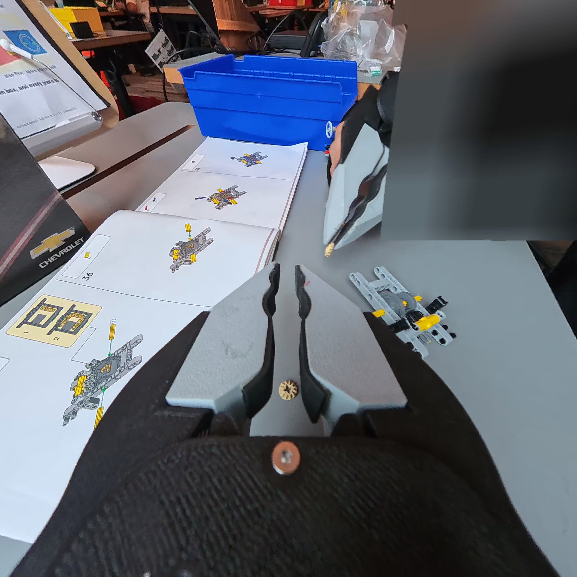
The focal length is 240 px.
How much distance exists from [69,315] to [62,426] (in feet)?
0.31

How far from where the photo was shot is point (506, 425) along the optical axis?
0.521 ft

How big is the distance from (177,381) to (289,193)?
1.040 ft

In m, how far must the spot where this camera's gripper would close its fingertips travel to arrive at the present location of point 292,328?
0.07

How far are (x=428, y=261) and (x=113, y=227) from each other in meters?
0.34

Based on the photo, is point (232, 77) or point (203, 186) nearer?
point (203, 186)

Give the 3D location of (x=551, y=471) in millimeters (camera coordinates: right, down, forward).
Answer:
(155, 108, 143)

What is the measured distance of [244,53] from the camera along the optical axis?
76.6 cm

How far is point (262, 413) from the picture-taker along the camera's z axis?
16.2cm

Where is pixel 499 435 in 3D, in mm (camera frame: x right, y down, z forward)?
(135, 94, 155)

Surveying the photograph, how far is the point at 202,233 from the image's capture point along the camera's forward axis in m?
0.27

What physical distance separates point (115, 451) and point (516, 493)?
0.20m

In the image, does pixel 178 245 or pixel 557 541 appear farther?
pixel 178 245

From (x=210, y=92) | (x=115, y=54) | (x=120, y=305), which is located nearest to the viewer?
(x=120, y=305)

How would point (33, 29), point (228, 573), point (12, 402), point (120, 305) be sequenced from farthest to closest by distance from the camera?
point (33, 29) > point (120, 305) > point (12, 402) > point (228, 573)

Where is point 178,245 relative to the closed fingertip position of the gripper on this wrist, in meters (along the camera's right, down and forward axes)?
(-0.117, -0.030, 0.106)

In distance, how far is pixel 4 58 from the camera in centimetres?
27.2

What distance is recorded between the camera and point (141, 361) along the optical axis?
179 mm

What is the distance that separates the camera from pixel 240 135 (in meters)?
0.47

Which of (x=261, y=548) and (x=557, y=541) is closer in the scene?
(x=261, y=548)

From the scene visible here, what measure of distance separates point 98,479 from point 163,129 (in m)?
0.64

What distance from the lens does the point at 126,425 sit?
2.31 inches

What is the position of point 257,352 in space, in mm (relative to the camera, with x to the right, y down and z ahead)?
(-10, 21, 78)

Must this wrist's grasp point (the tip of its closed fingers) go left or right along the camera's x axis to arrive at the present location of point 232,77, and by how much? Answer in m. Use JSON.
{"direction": "left", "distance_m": 0.090}

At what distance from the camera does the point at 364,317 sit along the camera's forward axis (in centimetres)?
9.2

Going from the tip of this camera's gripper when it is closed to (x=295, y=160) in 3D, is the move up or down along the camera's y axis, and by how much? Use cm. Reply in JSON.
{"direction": "up", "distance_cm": 20.0}

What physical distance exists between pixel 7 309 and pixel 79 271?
6.1 cm
